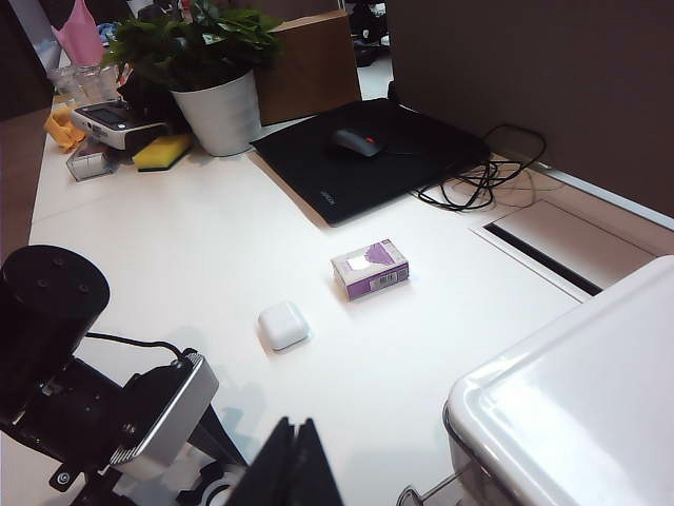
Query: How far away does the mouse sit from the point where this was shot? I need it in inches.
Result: It's about 29.9 inches away.
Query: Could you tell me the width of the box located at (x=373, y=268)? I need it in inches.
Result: Looks like 2.1 inches.
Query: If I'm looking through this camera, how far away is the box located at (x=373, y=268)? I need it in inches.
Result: Somewhere near 20.7 inches.
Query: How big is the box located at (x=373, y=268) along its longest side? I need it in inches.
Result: close to 3.1 inches
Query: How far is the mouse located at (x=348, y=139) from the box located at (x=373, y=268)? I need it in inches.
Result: 12.1 inches or so.
